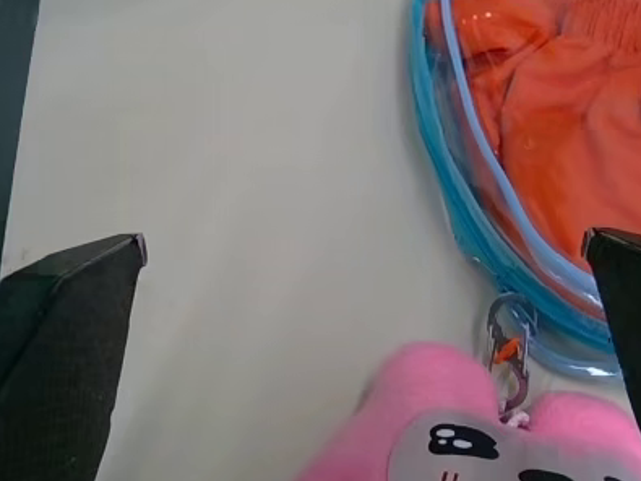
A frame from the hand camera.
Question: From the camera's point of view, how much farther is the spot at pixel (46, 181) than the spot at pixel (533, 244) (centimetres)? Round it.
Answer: 7

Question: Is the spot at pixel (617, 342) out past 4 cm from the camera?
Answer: yes

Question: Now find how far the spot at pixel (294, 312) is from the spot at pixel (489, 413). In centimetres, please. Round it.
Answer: 8

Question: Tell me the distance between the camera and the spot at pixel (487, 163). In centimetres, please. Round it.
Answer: 22

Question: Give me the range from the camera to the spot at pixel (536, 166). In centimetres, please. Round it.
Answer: 22

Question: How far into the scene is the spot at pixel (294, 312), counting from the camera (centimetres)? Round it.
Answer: 22

